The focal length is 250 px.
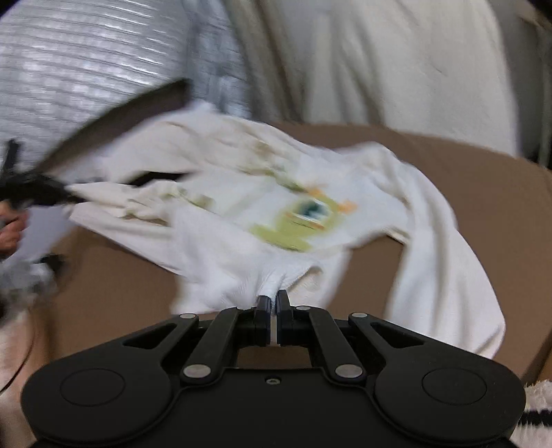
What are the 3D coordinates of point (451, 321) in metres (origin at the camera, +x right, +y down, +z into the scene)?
(0.158, 0.067, 0.179)

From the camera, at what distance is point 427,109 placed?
0.59 meters

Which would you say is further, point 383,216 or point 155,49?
point 155,49

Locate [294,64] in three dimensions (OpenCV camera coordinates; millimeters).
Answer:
(123, -910, 1085)

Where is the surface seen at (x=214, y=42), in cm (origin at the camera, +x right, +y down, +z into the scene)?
(-27.7, -100.1, 97.7)

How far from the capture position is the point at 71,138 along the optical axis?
0.79 m

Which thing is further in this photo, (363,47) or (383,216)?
(363,47)

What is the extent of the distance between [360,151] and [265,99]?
0.98 metres

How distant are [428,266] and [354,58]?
2.569 ft

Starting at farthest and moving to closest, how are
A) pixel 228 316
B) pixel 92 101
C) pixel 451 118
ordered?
pixel 92 101 → pixel 451 118 → pixel 228 316

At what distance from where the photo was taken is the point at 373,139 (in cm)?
54.4

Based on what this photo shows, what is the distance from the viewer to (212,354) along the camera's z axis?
2.58 inches

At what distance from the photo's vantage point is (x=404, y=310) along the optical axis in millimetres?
210

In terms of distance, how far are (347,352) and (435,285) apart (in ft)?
0.67

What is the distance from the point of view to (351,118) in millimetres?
820

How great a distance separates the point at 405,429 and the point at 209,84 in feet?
4.49

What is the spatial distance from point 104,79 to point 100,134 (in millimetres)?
266

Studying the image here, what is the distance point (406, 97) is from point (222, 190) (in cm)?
61.9

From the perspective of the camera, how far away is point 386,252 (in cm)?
27.9

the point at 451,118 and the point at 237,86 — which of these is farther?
the point at 237,86

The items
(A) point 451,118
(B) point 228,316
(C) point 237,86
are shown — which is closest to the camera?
(B) point 228,316

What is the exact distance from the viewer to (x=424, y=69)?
53.1 centimetres

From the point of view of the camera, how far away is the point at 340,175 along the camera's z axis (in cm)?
41.7
